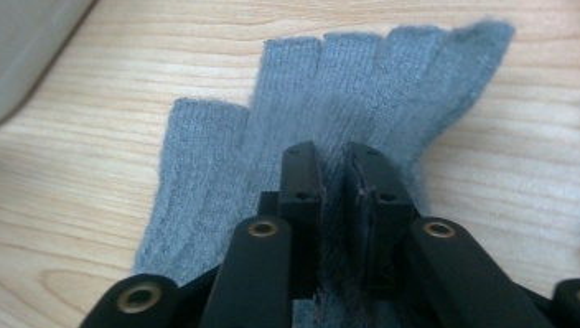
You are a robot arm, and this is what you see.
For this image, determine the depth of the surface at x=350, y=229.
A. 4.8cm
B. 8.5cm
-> B
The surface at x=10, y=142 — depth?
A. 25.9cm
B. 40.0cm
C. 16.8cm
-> C
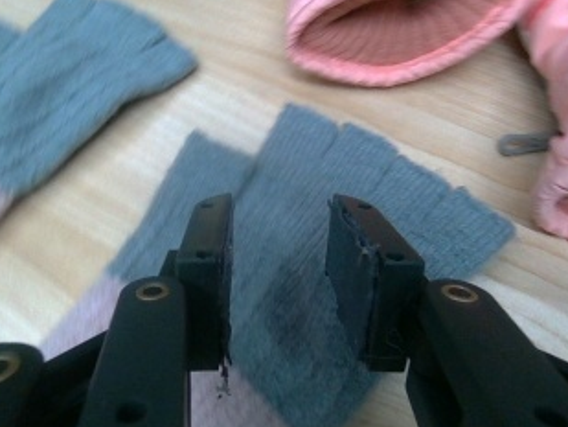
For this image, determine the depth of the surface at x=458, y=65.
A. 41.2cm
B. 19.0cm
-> B
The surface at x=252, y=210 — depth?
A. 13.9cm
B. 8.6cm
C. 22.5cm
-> A
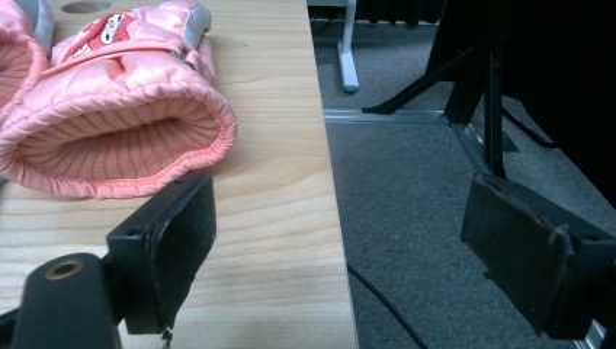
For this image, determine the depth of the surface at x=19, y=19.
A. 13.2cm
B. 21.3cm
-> B
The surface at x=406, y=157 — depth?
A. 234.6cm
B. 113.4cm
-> B
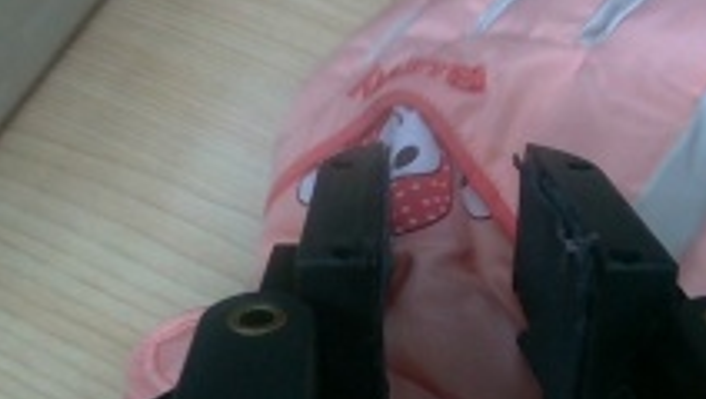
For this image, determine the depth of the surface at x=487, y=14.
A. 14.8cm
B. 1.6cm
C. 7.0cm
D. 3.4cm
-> A
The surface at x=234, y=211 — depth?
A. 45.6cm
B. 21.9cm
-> B
